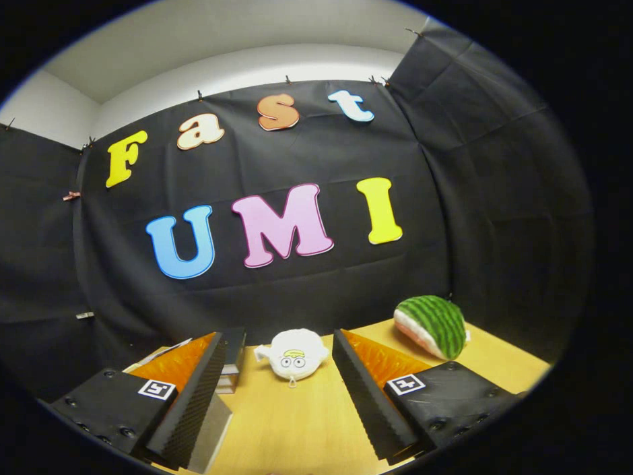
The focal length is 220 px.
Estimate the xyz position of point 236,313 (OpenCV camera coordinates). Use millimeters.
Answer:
(-304, 342, 771)

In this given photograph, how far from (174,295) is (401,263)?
957mm

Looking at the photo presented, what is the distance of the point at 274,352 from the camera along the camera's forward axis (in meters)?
0.46

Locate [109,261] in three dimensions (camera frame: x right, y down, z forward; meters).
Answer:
(-0.914, 0.118, 0.658)

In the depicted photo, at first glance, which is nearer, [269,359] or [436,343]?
[436,343]

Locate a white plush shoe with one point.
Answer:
(292,354)

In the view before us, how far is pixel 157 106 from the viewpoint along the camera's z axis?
78.5 centimetres

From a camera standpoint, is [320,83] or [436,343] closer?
[436,343]

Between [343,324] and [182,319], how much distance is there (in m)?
0.66

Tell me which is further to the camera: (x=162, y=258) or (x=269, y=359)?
(x=162, y=258)

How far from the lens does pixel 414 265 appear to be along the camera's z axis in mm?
892

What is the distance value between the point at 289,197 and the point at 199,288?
1.786 ft

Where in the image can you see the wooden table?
(288,425)

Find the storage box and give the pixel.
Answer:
(232, 366)

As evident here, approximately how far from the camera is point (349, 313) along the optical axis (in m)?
0.84

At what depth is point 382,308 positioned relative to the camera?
0.86m

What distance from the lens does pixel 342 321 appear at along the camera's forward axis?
0.83 meters

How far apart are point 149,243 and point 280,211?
1.893ft

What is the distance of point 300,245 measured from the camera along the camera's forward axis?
32.68 inches

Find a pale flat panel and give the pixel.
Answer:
(211, 428)

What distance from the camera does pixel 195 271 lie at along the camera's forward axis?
2.491 ft
